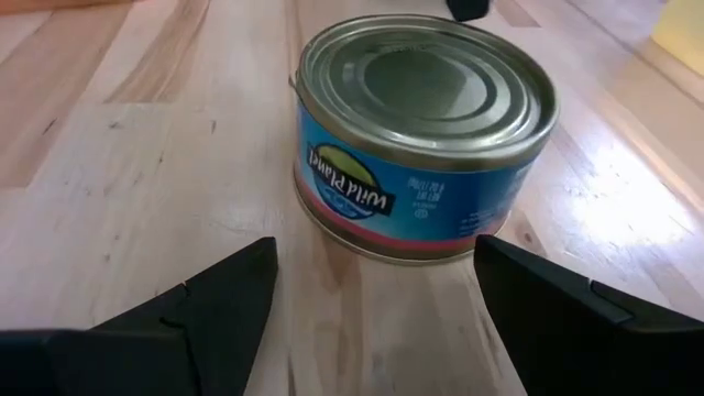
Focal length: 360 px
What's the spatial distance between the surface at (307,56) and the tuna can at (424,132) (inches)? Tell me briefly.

Around 1.7 inches, point to point.

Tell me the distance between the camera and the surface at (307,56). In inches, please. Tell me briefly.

Around 4.3 inches.

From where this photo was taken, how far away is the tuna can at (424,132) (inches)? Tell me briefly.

3.7 inches.

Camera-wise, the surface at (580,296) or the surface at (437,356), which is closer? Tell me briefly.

The nearer one is the surface at (580,296).

